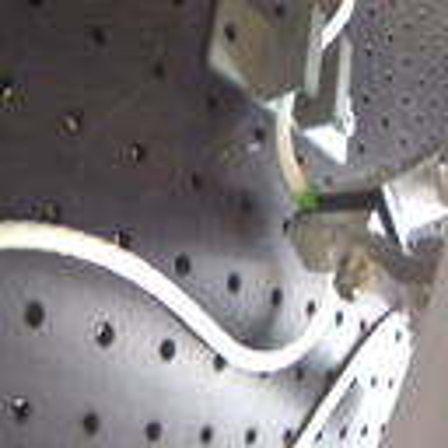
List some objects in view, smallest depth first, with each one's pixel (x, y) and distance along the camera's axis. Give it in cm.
1. white rope: [15, 236], 9.4 cm
2. white rope: [285, 145], 13.6 cm
3. metal clamp block: [330, 110], 14.3 cm
4. metal bracket: [253, 54], 14.7 cm
5. metal bracket: [327, 124], 14.8 cm

